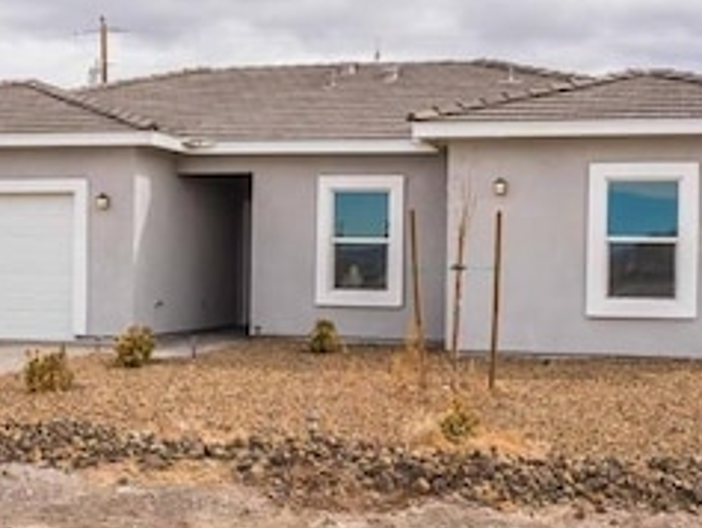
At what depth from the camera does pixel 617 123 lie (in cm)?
1497

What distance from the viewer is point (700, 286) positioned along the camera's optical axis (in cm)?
1523

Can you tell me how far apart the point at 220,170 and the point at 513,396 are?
746 centimetres

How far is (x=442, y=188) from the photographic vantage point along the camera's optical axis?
17.3 metres

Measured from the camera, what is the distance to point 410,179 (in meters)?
17.4

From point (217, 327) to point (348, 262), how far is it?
338cm

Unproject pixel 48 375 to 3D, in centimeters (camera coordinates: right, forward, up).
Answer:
(-278, 1179, -102)

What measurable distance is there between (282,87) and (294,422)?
11.1 m

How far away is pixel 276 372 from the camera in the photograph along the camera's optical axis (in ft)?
45.1

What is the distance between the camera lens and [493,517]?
7749 millimetres

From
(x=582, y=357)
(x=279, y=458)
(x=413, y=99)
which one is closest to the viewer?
(x=279, y=458)

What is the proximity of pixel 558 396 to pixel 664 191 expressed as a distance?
4.15 meters

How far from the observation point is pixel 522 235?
616 inches

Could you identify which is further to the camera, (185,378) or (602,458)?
(185,378)

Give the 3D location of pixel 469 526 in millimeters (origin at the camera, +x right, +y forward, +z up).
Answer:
(676, 7559, -1500)

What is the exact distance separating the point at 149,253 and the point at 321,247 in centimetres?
236

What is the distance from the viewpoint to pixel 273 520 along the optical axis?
7.66 meters

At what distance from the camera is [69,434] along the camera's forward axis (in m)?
9.62

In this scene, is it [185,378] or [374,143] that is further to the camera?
[374,143]

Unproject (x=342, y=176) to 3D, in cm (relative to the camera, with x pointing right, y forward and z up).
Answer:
(-13, 1758, 121)

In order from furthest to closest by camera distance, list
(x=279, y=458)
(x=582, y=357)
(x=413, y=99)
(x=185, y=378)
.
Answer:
(x=413, y=99) > (x=582, y=357) > (x=185, y=378) > (x=279, y=458)

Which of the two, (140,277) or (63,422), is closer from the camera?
(63,422)

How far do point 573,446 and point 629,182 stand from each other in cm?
653
